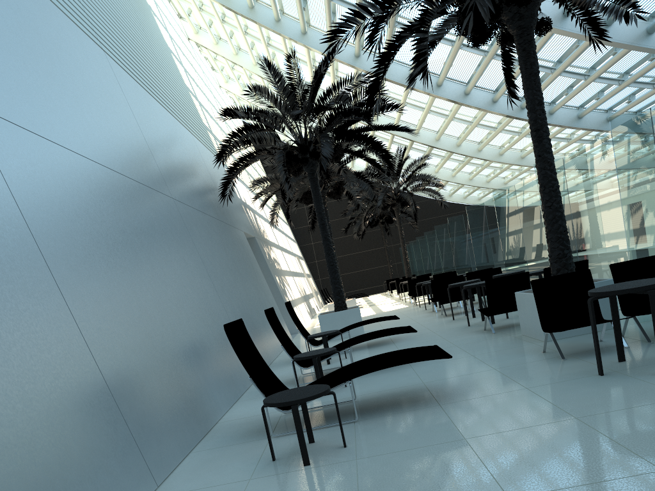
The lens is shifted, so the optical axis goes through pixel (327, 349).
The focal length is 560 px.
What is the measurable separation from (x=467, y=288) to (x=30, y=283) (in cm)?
810

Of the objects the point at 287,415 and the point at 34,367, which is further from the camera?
the point at 287,415

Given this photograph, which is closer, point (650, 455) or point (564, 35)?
point (650, 455)

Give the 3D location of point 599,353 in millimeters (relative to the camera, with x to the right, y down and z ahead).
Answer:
(2472, 36, 5078)

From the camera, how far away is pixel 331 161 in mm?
13259

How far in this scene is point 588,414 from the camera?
411cm

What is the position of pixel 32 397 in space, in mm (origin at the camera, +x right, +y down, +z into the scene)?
(-1821, 298, 3447)

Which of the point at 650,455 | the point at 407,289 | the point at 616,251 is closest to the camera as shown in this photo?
the point at 650,455

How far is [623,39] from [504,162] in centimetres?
1220

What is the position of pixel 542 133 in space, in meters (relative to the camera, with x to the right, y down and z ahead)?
(2.90, -2.90, 7.51)

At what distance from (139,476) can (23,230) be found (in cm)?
205

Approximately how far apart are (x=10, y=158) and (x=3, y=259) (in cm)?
120

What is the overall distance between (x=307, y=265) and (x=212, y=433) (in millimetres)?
32508

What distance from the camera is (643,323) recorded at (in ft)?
23.7

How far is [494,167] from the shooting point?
90.6 feet

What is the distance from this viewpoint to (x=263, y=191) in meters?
17.9

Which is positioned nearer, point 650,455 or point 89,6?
point 650,455

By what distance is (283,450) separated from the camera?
4828mm

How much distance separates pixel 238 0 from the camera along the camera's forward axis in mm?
18389

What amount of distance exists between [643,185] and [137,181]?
6617 mm

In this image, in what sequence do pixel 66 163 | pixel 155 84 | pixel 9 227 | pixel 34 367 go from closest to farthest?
pixel 34 367 < pixel 9 227 < pixel 66 163 < pixel 155 84

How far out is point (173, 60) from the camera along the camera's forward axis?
54.1 feet

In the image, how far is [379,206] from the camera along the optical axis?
26.1 meters
